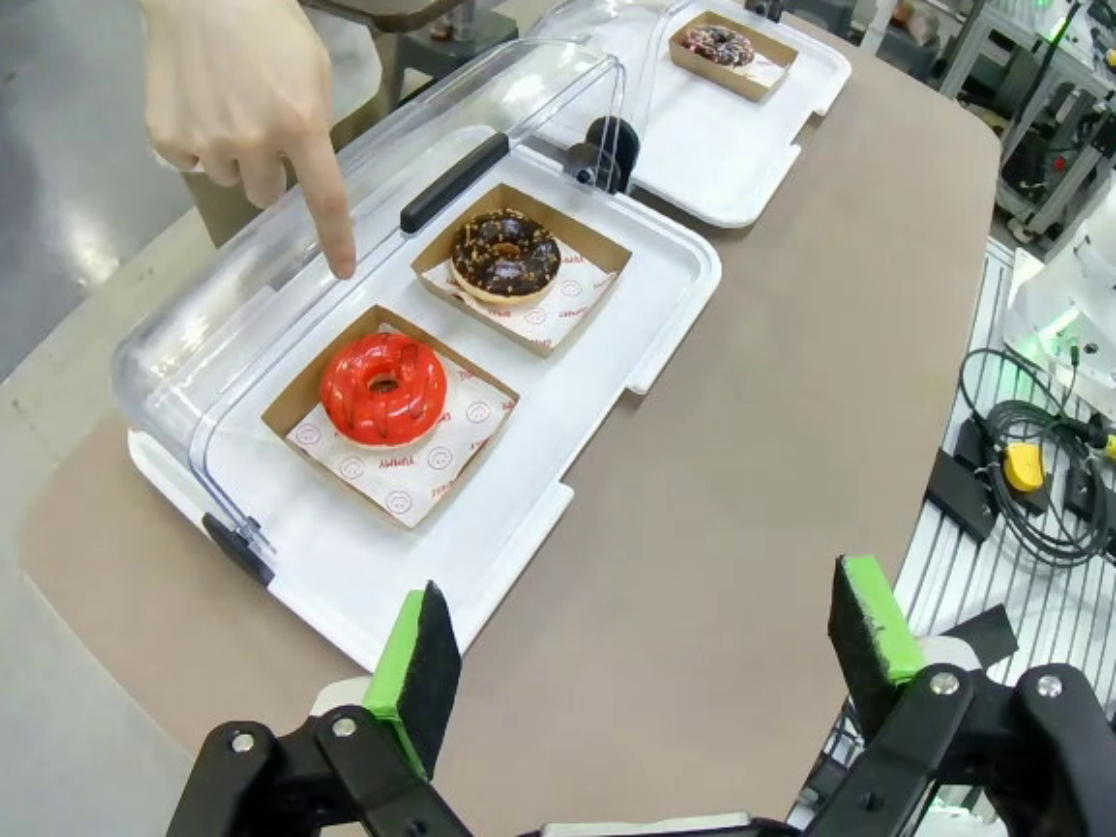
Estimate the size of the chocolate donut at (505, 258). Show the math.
Real span ~ 9.2 cm
Edges: (451, 255), (559, 255)
Apparent span = 559 - 451 = 108 px
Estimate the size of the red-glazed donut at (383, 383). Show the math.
Real span ~ 9.0 cm
Edges: (322, 389), (445, 389)
Apparent span = 445 - 322 = 123 px
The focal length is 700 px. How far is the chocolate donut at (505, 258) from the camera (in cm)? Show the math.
Distance from the camera = focal length * real span / apparent span = 700 * 9.2 / 108 = 59.6 cm
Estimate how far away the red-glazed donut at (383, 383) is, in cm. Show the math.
Distance from the camera = focal length * real span / apparent span = 700 * 9.0 / 123 = 51.2 cm
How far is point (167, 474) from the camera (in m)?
0.45
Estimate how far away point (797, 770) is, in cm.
42.2
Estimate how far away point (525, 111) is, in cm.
43.7
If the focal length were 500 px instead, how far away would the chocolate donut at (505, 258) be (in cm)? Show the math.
Distance from the camera = focal length * real span / apparent span = 500 * 9.2 / 108 = 42.6 cm
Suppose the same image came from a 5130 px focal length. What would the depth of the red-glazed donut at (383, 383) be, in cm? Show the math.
Distance from the camera = focal length * real span / apparent span = 5130 * 9.0 / 123 = 375.4 cm
